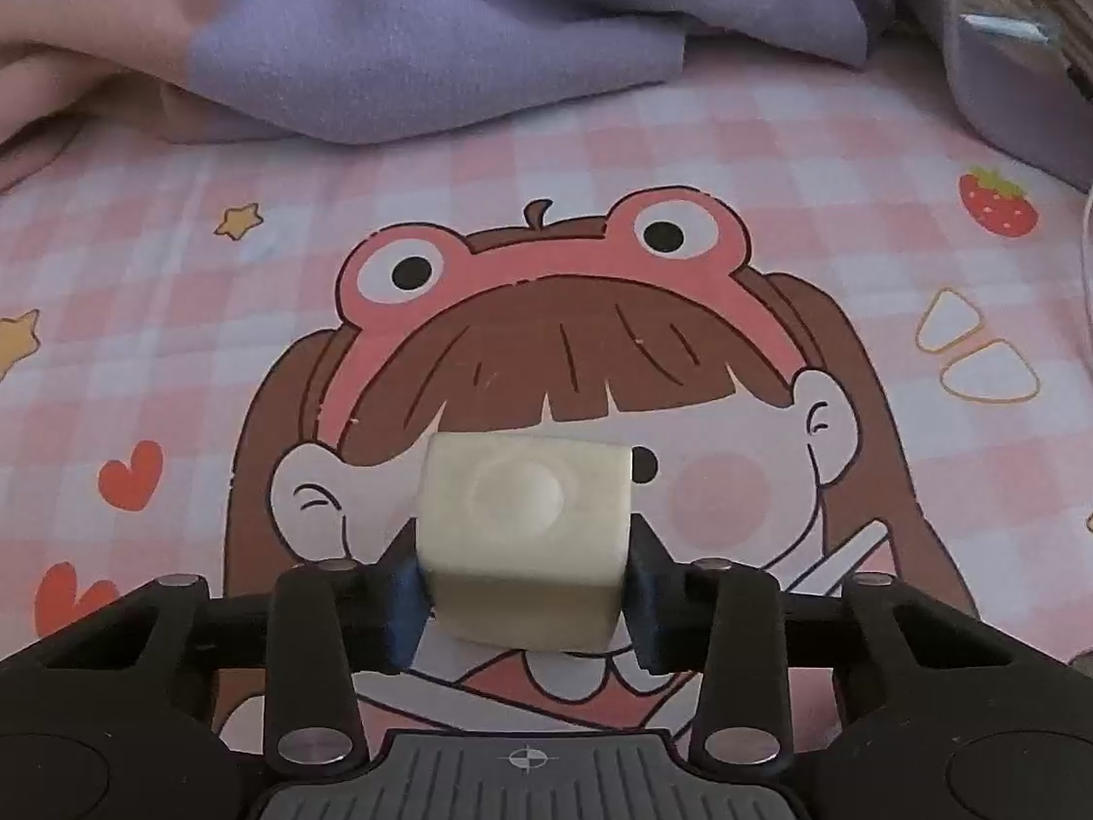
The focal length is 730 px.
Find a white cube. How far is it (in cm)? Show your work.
Location: (523, 527)
Edge pixels: (415, 533), (627, 550)
Apparent size = √((627 - 415)² + (550 - 533)²) = 213 px
Physical size ≈ 3.7 cm
Depth = focal length × physical size / apparent size = 730 × 3.7 / 213 = 12.7 cm
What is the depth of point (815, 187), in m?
0.251
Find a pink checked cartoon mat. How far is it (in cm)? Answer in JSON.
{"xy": [158, 228], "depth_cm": 26.2}
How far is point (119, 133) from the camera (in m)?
0.304
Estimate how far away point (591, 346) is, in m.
0.216
